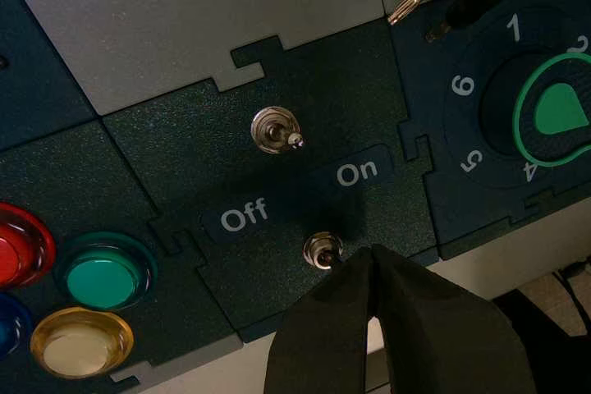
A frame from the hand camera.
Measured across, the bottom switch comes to 16mm.
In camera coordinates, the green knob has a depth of 130mm.
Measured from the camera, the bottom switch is 146mm away.
